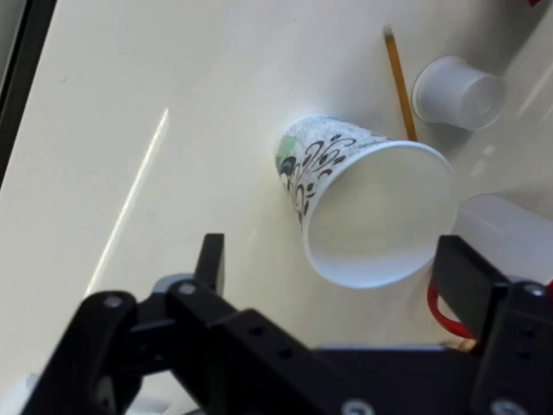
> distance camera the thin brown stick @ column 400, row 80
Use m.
About 0.312 m.
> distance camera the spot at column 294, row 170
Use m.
About 0.263 m.
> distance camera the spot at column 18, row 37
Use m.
About 0.284 m.
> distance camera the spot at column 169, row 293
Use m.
About 0.113 m.
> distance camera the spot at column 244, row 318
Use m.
About 0.097 m.
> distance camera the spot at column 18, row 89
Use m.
About 0.298 m.
